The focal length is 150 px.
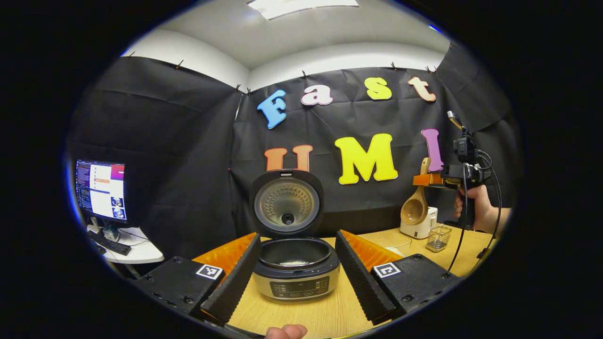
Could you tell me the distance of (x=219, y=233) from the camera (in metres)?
0.802

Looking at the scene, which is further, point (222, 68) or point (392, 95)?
point (222, 68)

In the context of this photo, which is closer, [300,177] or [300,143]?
[300,177]

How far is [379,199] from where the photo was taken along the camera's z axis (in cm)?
69.9

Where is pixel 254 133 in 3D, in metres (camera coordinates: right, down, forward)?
(-0.345, -0.322, 1.048)

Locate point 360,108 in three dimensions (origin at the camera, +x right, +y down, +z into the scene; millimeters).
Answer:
(368, -436, 793)

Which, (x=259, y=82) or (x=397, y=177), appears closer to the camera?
(x=397, y=177)

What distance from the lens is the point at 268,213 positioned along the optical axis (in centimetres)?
42.4

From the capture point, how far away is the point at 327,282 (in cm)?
22.0

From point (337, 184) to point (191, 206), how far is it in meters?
0.871

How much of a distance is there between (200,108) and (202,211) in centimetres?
79.2

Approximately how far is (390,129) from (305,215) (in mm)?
711

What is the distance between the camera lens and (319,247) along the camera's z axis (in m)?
0.360

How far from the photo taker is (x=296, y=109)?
961 mm

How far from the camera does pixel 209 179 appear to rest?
839mm

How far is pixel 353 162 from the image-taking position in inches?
30.39

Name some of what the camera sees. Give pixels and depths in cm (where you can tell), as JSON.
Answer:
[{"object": "toaster", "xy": [420, 227], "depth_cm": 44.3}, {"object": "wooden spoon", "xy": [416, 203]}, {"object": "rice cooker", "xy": [296, 273], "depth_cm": 22.2}]

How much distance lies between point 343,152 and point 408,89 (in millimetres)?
732
